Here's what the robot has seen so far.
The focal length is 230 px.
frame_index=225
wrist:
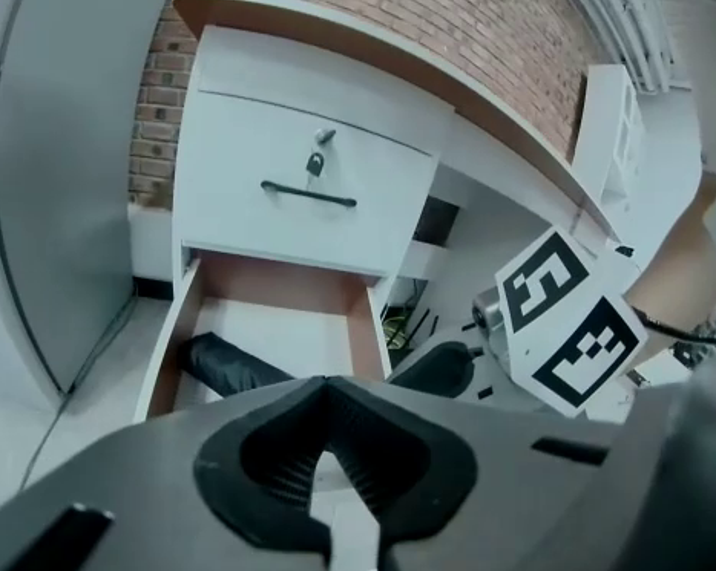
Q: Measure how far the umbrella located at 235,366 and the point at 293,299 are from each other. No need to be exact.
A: about 7 inches
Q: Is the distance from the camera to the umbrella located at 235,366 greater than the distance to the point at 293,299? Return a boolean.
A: false
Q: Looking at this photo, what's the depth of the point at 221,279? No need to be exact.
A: about 14 inches
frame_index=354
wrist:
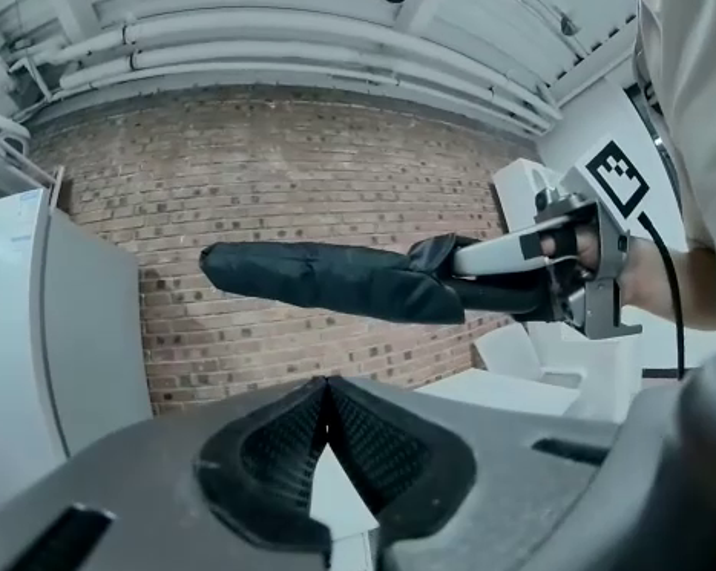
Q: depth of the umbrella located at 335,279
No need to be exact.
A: about 8 inches
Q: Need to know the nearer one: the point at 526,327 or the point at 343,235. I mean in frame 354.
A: the point at 343,235
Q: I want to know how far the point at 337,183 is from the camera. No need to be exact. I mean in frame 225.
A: about 11 inches
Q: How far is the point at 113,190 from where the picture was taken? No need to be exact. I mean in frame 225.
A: about 17 inches
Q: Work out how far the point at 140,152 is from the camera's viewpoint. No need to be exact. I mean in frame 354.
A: about 30 inches
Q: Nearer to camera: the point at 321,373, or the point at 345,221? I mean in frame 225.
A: the point at 345,221
